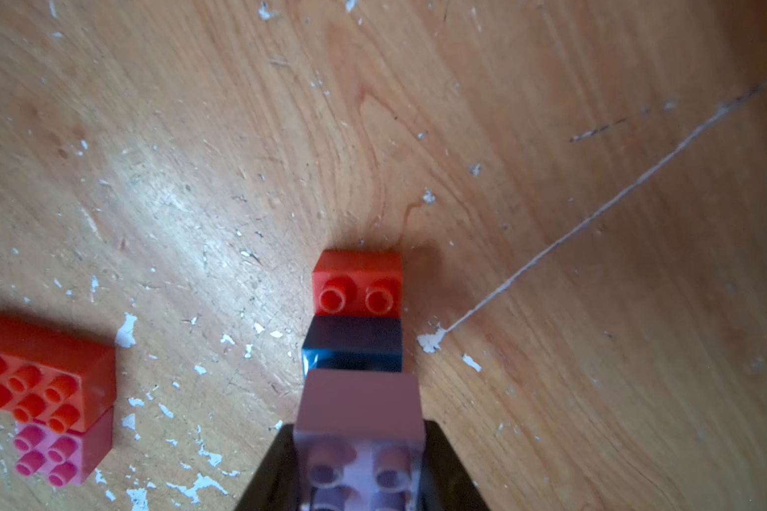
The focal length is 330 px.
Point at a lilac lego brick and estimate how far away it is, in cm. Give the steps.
Pixel: (358, 426)
Endpoints: (295, 446), (422, 452)
Size in the image = √((422 − 295)² + (452 − 446)²) = 127 px
Real size ≈ 3.1 cm
Distance = focal length × real size / size in the image = 330 × 3.1 / 127 = 8.1 cm
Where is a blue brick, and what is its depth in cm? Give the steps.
Pixel: (345, 342)
Endpoints: (302, 346), (401, 342)
Size in the image = √((401 − 302)² + (346 − 342)²) = 99 px
Real size ≈ 3.2 cm
Distance = focal length × real size / size in the image = 330 × 3.2 / 99 = 10.7 cm
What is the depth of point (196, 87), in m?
0.120
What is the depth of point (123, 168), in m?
0.132
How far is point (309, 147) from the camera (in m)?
0.122
